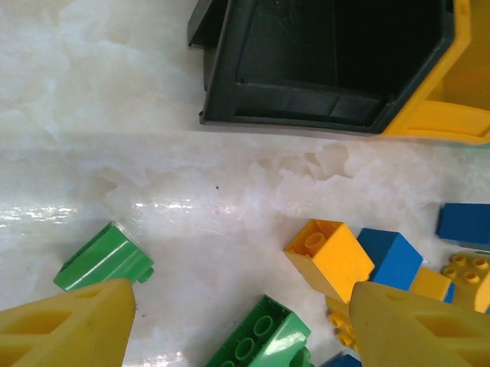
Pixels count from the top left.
Query: In the camera image, which way should you not move to go from the yellow brick @ column 325, row 252 toward the blue brick @ column 463, row 222, left or right?
Result: Left.
Query: If the camera may only move in a straight line, which of the green lego @ column 271, row 336 or the blue brick @ column 463, row 222 is the longer trip to bump?
Result: The blue brick.
Query: If the image were wrongly displayed as its mirror image, which way would one look from the blue brick @ column 463, row 222 to find the yellow brick @ column 325, row 252, right or left?
Result: Right.
Query: If the camera's near clipping plane were pushed steadily outward, which of the blue brick @ column 463, row 222 or the green lego @ column 271, row 336 would get clipped first?
Result: The green lego.
